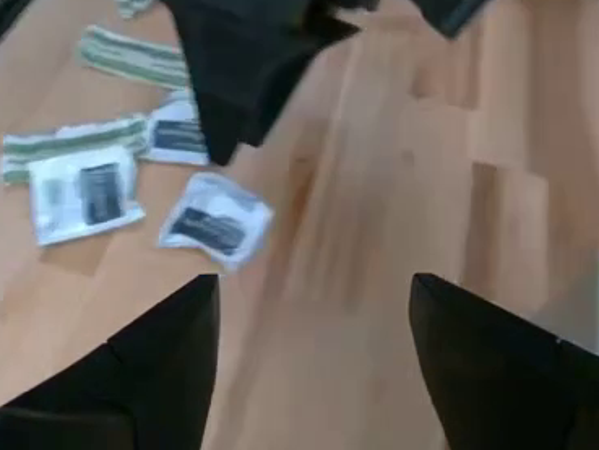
Question: How much farther into the scene does the surface at (411,39) lie than the surface at (508,395)? [centimetres] Tell me briefly.
Answer: Close to 29.4 centimeters.

Question: Looking at this photo, would you say the surface at (586,181) is nearer to the camera than the surface at (346,416)? (yes/no)
Answer: No

Question: Based on this photo, what's the distance between the surface at (99,156) and the surface at (219,406)? [centimetres] Tell me briefly.
Answer: Approximately 15.1 centimeters.

Question: Report the depth value at the surface at (177,411). [centimetres] Answer in a sentence.
Answer: Its depth is about 7.5 centimeters.

Question: So how far away from us is the surface at (99,156) in this picture? [centimetres] Answer in a sentence.
Answer: It's about 28.9 centimeters away.

Question: Is the surface at (219,406) in excess of 10 centimeters from the lens? (yes/no)
Answer: Yes

